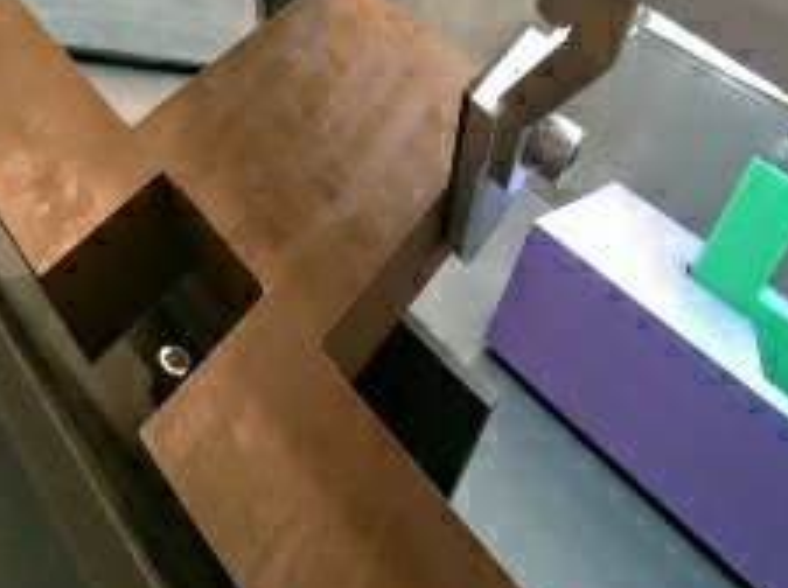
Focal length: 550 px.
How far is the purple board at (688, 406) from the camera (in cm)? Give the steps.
True size ≈ 8.1 cm
Edges: (630, 471), (752, 336)
Size in the image = √((752 - 630)² + (471 - 336)²) = 182 px
Depth = focal length × true size / size in the image = 550 × 8.1 / 182 = 24.5 cm
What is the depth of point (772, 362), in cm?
27.6
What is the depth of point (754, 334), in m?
0.262
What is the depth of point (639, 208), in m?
0.381
